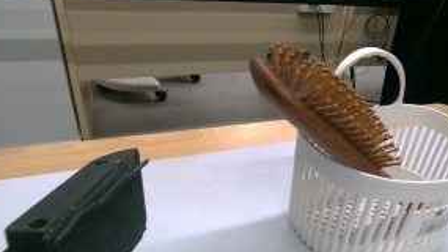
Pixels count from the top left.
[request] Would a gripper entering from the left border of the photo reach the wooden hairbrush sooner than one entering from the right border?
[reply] no
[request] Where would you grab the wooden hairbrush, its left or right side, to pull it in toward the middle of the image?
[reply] left
